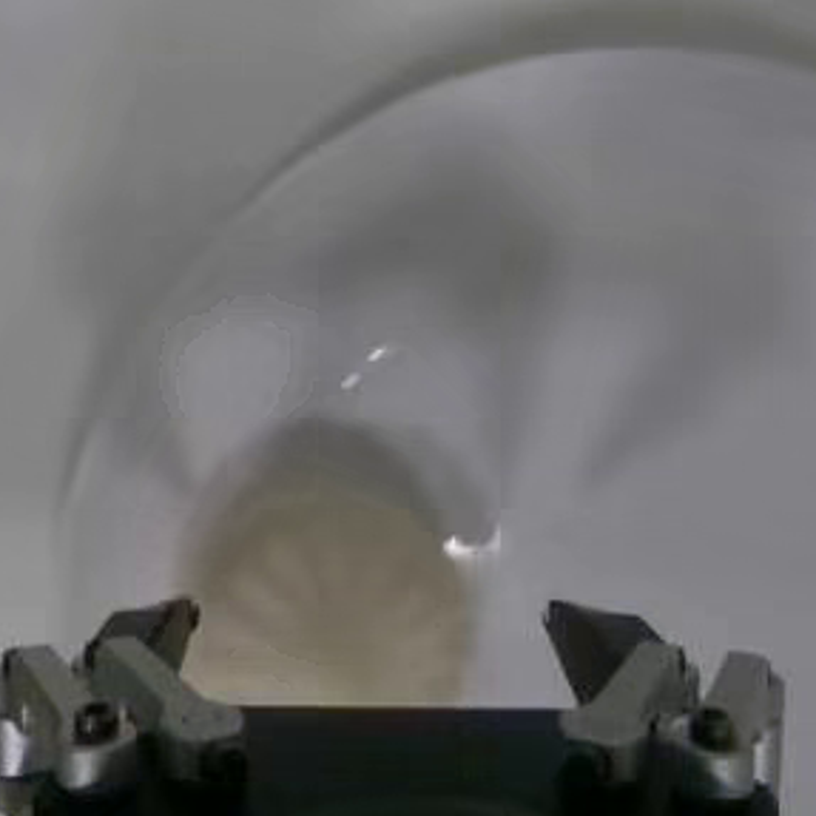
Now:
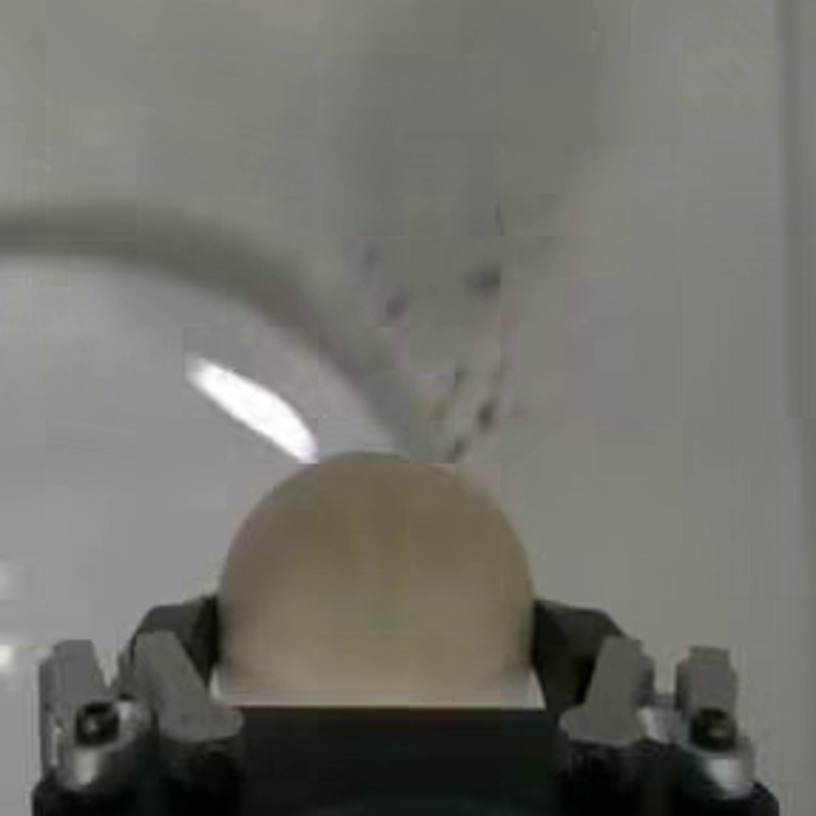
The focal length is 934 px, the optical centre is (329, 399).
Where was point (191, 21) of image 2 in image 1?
out of view
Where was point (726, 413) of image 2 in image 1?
out of view
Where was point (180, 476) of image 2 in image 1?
[780, 439]
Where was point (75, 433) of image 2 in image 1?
[661, 364]
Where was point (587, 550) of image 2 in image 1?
out of view
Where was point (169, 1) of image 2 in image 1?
out of view
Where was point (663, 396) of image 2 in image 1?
out of view
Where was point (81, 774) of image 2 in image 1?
on the gripper
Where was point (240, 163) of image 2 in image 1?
out of view
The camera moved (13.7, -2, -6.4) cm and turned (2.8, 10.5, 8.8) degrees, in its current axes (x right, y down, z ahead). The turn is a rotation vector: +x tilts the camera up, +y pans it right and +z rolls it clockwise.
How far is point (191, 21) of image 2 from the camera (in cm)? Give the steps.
Same point in image 1: out of view, so can't triangulate
Estimated depth ≈ 35.3 cm
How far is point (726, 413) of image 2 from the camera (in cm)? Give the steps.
Same point in image 1: out of view, so can't triangulate
Estimated depth ≈ 39.7 cm
